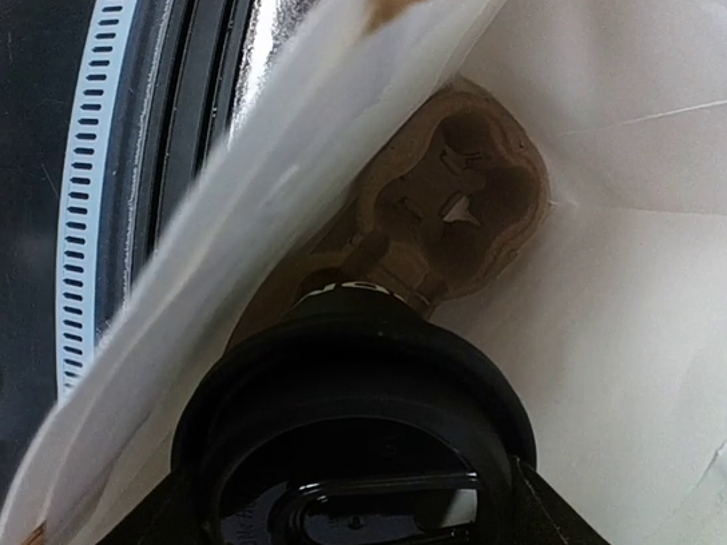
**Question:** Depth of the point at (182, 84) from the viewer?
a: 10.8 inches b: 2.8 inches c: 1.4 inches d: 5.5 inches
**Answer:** a

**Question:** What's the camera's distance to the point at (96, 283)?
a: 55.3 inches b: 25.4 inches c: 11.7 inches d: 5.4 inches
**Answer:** c

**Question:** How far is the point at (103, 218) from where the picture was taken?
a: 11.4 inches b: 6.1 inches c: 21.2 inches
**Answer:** a

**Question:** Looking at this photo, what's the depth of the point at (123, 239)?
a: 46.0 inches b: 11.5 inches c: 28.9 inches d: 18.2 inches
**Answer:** b

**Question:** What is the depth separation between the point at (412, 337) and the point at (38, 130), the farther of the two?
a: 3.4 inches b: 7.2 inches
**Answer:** b

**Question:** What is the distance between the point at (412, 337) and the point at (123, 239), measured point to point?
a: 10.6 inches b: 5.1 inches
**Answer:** a

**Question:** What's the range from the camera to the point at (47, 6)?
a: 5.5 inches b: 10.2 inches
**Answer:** b

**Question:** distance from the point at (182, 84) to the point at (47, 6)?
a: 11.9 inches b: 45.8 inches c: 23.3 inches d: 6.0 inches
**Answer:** d

